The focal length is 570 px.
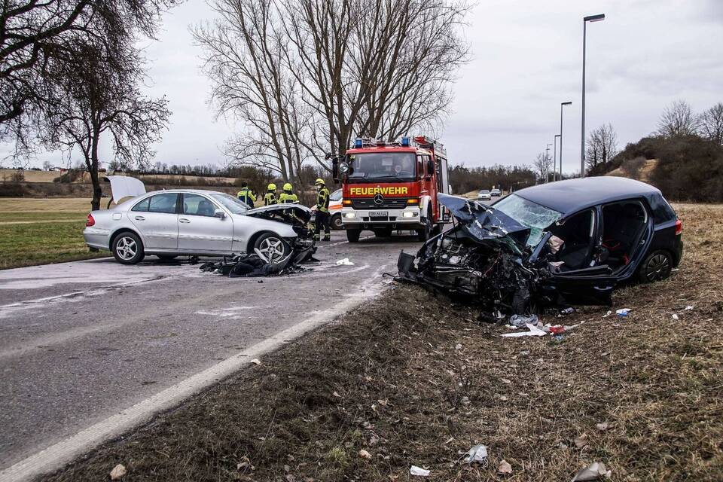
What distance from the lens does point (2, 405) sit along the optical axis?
3.71 meters

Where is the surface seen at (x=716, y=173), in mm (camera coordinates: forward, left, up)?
(39125, -24404, 4632)

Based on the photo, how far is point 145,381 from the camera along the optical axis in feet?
13.8

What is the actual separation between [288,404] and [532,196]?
18.9ft

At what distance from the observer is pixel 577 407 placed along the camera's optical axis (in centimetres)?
399

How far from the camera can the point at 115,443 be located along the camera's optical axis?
3.12 meters

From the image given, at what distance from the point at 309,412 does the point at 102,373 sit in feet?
5.80

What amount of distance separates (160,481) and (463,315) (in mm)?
4979

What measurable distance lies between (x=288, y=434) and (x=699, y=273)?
22.6 feet

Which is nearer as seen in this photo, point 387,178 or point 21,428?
point 21,428

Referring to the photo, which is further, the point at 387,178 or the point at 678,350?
the point at 387,178

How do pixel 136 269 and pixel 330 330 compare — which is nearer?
pixel 330 330

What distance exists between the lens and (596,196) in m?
7.62

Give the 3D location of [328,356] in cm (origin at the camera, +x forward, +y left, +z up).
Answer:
(467, 27, -95)

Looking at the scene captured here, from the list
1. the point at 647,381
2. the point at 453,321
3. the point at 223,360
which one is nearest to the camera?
the point at 647,381

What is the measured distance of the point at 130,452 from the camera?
2.96 meters

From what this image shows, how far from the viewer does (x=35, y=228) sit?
2850 centimetres

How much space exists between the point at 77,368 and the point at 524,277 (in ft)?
15.7

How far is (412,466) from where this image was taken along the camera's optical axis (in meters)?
3.40

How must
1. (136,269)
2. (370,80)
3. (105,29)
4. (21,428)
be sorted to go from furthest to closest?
(370,80) → (105,29) → (136,269) → (21,428)

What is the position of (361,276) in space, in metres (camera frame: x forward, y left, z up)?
(9.79, -0.01, -0.60)

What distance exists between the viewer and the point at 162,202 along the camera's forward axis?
11867 millimetres

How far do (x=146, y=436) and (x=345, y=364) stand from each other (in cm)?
181
